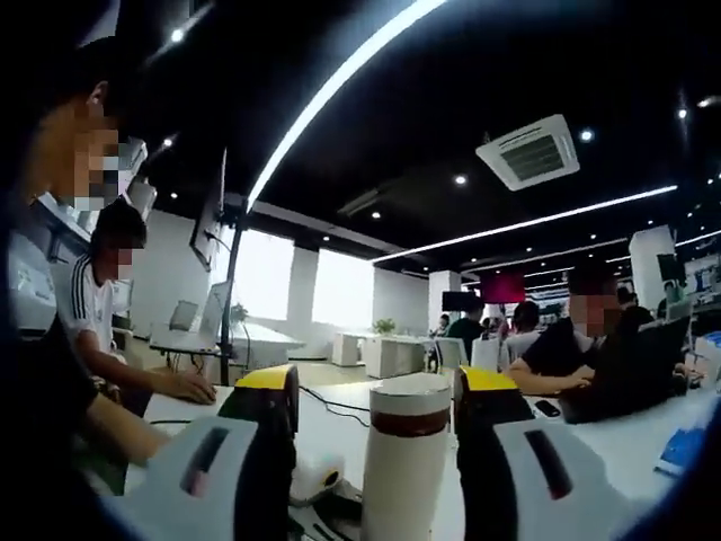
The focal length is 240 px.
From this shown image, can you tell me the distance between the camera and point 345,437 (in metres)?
0.407

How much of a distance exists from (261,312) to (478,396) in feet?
16.151

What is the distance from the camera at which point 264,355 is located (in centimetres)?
240.5

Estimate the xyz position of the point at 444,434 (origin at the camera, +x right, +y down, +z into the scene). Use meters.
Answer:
(0.049, 0.120, 0.128)

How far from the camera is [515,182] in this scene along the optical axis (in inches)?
93.74

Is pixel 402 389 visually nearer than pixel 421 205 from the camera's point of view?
Yes

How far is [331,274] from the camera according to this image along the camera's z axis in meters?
5.680

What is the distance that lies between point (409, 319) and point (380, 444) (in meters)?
6.668

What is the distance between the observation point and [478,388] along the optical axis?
0.268 ft

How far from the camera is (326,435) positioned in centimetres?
40.5

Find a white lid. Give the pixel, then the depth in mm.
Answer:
(411, 395), 132 mm

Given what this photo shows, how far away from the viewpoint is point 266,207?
388.1 cm

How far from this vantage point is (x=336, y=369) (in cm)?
414.3

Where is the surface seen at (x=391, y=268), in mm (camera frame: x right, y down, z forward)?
(498, 175, 6741)

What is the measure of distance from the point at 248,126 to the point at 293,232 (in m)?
3.087

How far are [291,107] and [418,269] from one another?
5.692 metres

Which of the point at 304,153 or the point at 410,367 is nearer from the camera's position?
the point at 304,153

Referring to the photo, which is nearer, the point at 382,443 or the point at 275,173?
the point at 382,443
